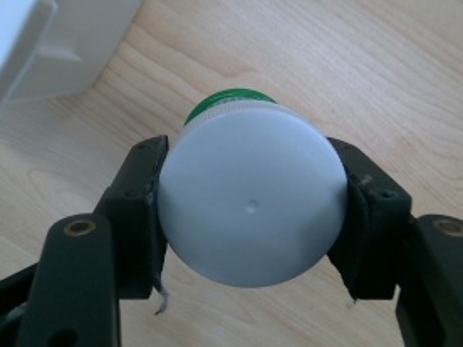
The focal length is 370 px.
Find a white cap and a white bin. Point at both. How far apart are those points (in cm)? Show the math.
White cap: at (254, 176), depth ≈ 7.8 cm
White bin: at (2, 51), depth ≈ 8.7 cm
Difference across the image ≈ 6.6 cm
Depth difference = 8.7 - 7.8 = 0.9 cm
Distance = √(difference across the image² + depth difference²) = √(6.6² + 0.9²) = 6.7 cm
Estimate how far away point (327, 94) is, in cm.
21.3
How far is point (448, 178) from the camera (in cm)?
22.2
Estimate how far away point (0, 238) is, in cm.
22.8
